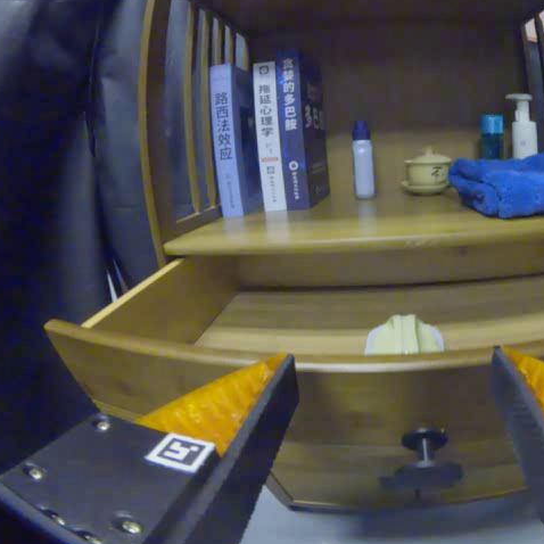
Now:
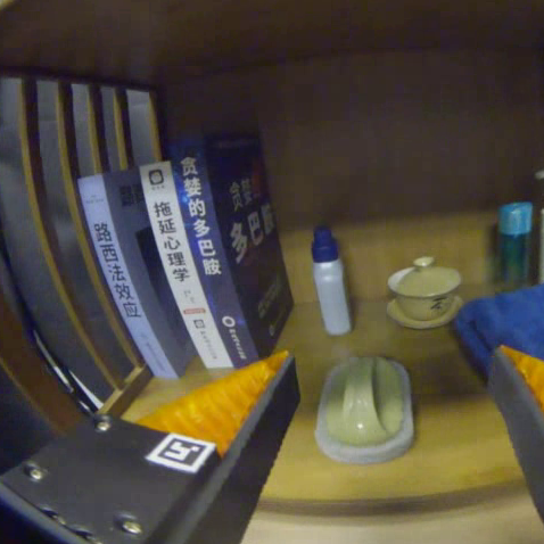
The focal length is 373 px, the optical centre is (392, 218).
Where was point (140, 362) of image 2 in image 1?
[216, 201]
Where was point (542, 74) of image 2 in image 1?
[514, 40]
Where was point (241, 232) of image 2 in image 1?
[309, 113]
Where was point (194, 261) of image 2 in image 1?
[278, 121]
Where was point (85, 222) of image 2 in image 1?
[210, 92]
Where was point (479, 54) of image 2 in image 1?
[469, 26]
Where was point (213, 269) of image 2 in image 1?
[291, 126]
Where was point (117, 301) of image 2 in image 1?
[217, 147]
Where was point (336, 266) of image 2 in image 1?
[368, 145]
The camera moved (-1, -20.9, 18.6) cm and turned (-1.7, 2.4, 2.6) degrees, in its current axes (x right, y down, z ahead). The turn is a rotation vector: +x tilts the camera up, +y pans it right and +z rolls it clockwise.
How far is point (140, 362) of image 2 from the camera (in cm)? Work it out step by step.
In image 1: (216, 201)
Lens distortion: too large to triangulate
Depth ≈ 29.3 cm
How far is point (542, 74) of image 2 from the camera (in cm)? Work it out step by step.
In image 1: (514, 40)
Lens distortion: too large to triangulate
Depth ≈ 45.8 cm
